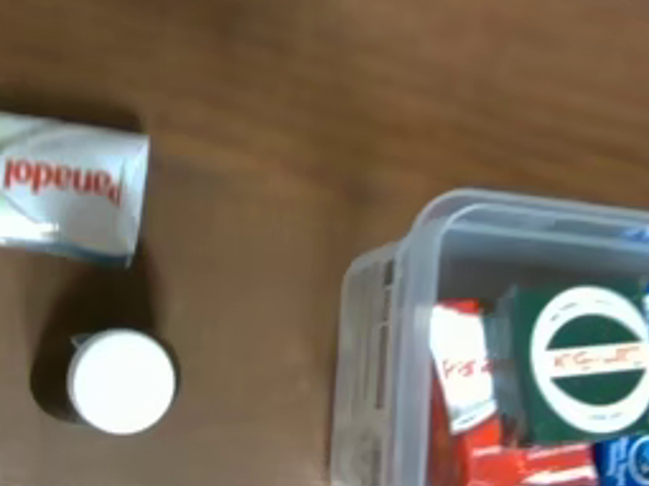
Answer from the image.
In terms of distance from the camera, by what margin does the spot at x=586, y=34 exceed the spot at x=194, y=138 (centimeters)?
7.5 cm

Is the separation between the spot at x=431, y=161 and the camera under 88 cm?
yes

For the log: distance between the spot at x=69, y=304 and the spot at x=334, y=3 (centimeters)?
18.2 cm

checking depth order, the spot at x=334, y=3 or the spot at x=69, y=304 nearer the camera?
the spot at x=69, y=304

what is distance of the spot at x=13, y=41 to the camera
Report lengths in centimeters.
33.6 cm

In this picture, how far from the camera is the spot at x=332, y=235 (centimeters)?
37.4 cm

